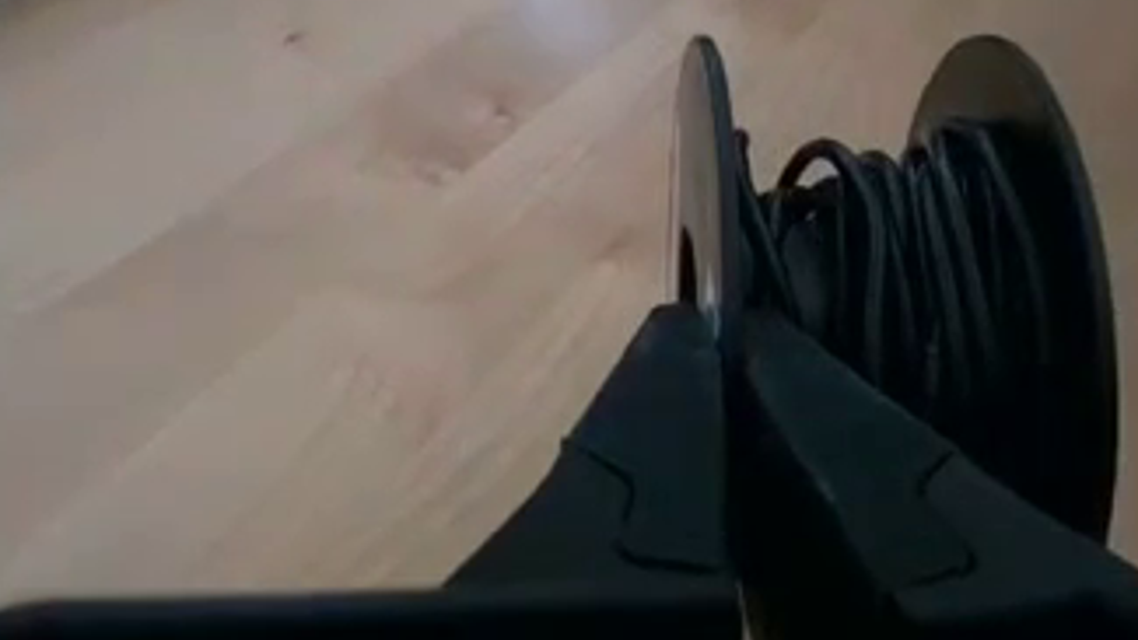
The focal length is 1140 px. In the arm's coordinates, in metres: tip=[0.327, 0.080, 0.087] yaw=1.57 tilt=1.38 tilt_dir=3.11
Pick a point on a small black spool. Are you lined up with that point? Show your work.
Small black spool: at (922, 274)
Spot straight below the gripper: (735, 360)
Offset right in the picture ≈ 0.023 m
Offset up in the picture ≈ 0.017 m
Picture right, in the arm's axes = (cos(yaw), sin(yaw)) = (cos(1.57), sin(1.57)) = (0.001, 1.000)
Picture up, in the arm's axes = (-sin(yaw), cos(yaw)) = (-1.000, 0.001)
Move = offset right * picture right + offset up * picture up = 0.023 * (0.001, 1.000) + 0.017 * (-1.000, 0.001) = (-0.017, 0.023) m
New position = tip + move = (0.327, 0.080) + (-0.017, 0.023) = (0.310, 0.103) m
Distance to move = sqrt((-0.017)^2 + 0.023^2) = 0.029 m
Lined up (within 0.02 m)? 0.029 >= 0.02, so no
